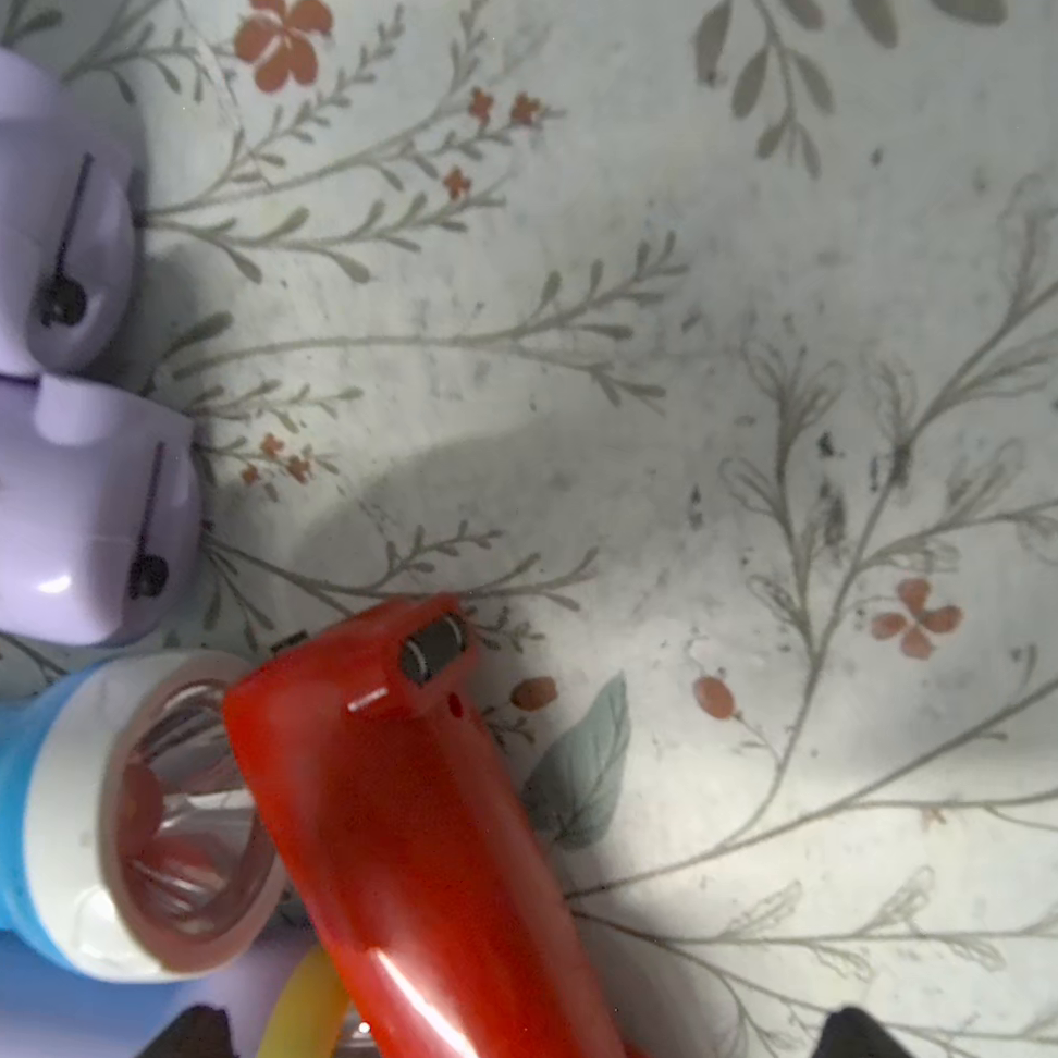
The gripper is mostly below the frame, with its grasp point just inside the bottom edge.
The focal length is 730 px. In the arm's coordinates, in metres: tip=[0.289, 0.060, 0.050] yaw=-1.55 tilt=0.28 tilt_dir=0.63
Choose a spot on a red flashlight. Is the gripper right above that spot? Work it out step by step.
Red flashlight: pixel (422, 876)
Where the gripper would land: (550, 979)
Gap right in the picture ~ -0.018 m
Gap up in the picture ~ 0.016 m
Picture right, in the arm's axes = (cos(yaw), sin(yaw)) = (cos(-1.55), sin(-1.55)) = (0.021, -1.000)
Picture up, in the arm's axes = (-sin(yaw), cos(yaw)) = (1.000, 0.021)
Move = gap right * picture right + gap up * picture up = -0.018 * (0.021, -1.000) + 0.016 * (1.000, 0.021) = (0.016, 0.018) m
Goal = tip + move = (0.289, 0.060) + (0.016, 0.018) = (0.305, 0.078) m
Distance to move = sqrt(0.016**2 + 0.018**2) = 0.024 m
Lined up (within 0.02 m)? 0.024 >= 0.02, so no
